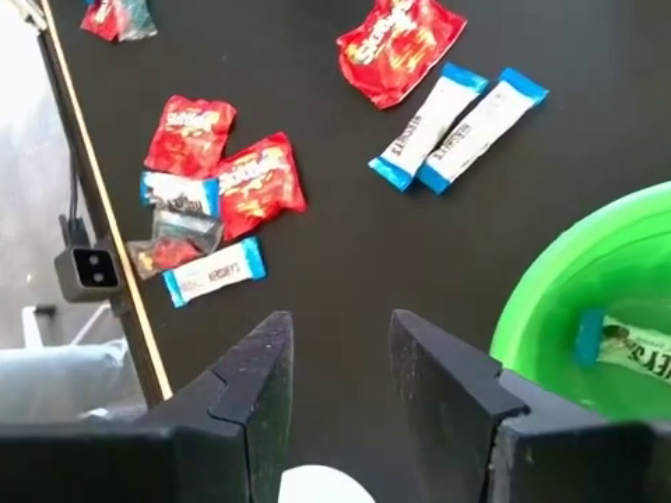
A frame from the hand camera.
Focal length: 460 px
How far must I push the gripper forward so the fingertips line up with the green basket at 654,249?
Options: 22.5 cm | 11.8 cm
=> 11.8 cm
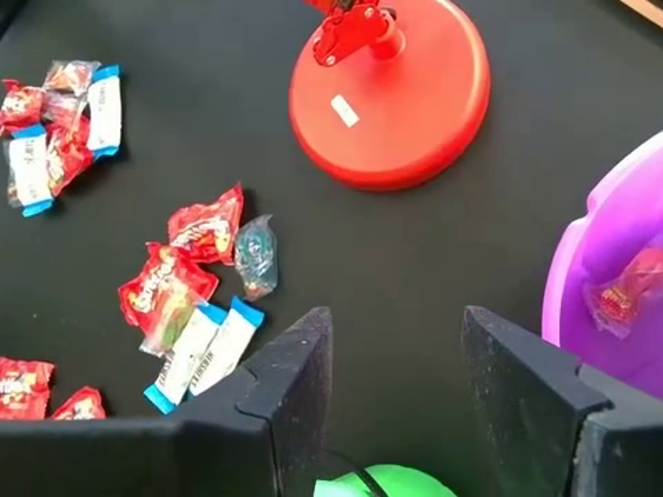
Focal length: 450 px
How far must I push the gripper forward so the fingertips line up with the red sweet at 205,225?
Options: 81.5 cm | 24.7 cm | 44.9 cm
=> 24.7 cm
